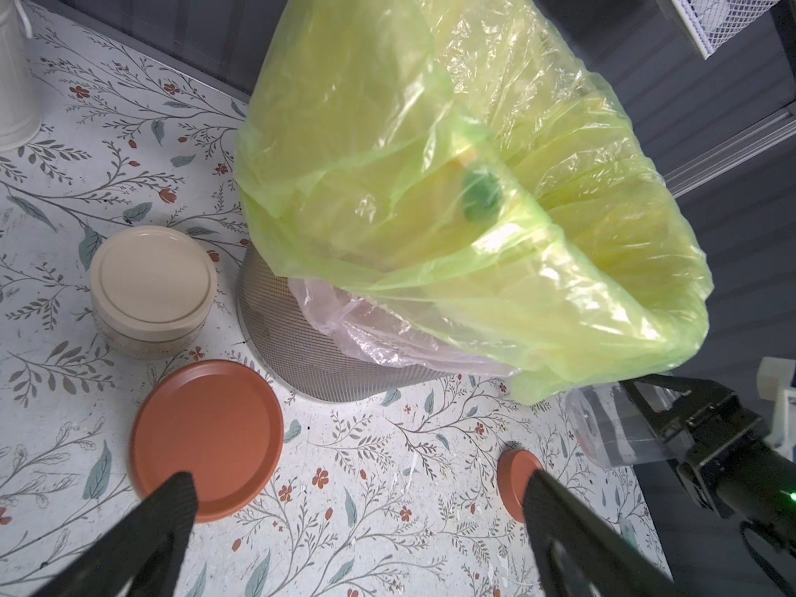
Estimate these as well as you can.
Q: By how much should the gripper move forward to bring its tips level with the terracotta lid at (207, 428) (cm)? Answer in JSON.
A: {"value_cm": 7.4}
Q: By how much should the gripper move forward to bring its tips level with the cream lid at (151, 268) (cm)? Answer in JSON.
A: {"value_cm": 15.9}
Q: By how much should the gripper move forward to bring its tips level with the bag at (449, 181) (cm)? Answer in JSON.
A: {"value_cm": 4.8}
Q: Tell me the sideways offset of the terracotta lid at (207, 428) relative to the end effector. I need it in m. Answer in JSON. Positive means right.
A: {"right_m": -0.084}
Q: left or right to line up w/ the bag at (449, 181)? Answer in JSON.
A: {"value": "right"}
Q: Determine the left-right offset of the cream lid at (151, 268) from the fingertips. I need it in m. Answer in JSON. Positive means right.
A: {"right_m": -0.147}
